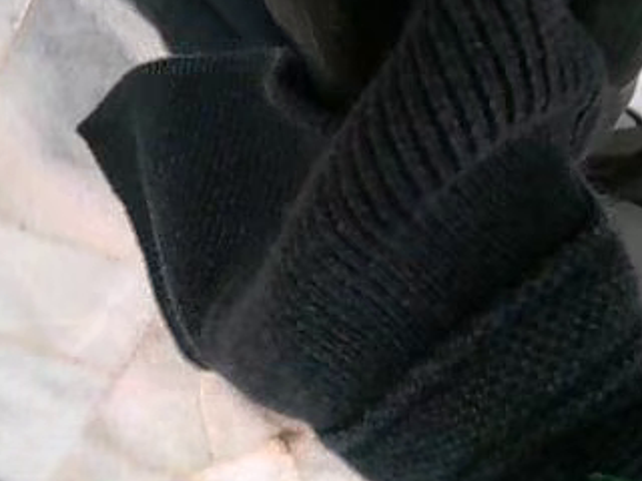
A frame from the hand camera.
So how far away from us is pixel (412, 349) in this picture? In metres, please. Its depth is about 0.068 metres.
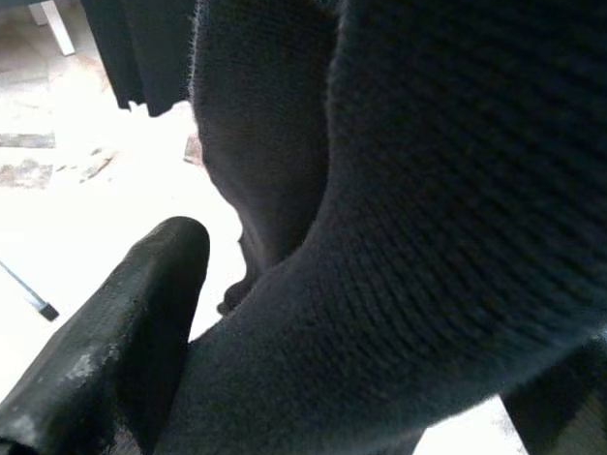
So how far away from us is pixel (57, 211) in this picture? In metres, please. Its depth is about 0.854 metres.
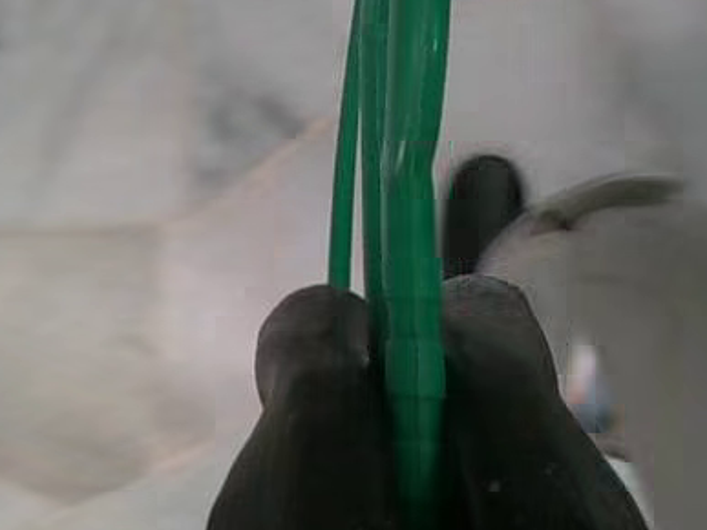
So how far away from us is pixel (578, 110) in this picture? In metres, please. Its depth is about 0.592 metres.
